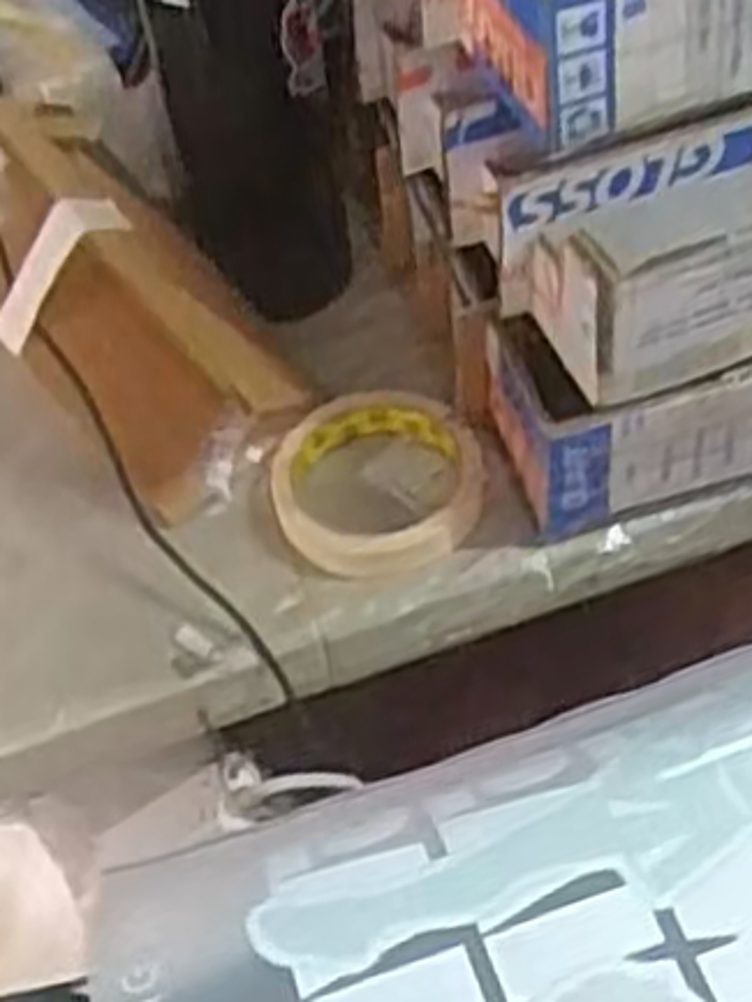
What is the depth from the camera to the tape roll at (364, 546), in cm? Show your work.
Edges: (268, 483), (484, 483)
Actual size across the line of sight: about 9.9 cm
Size in the image = 484 - 268 = 216 px
Focal length: about 1530 px
Depth = focal length * actual size / size in the image = 1530 * 9.9 / 216 = 70.1 cm
